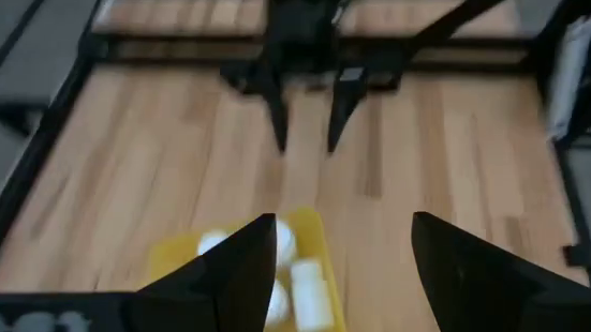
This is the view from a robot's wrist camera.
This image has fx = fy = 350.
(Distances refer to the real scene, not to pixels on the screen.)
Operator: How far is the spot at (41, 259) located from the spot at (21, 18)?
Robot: 206.8cm
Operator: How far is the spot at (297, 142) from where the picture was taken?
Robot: 50.0cm
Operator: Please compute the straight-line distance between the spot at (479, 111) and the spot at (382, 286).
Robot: 29.7cm
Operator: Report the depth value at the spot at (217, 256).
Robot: 7.6cm
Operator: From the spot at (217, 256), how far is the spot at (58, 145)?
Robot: 57.3cm
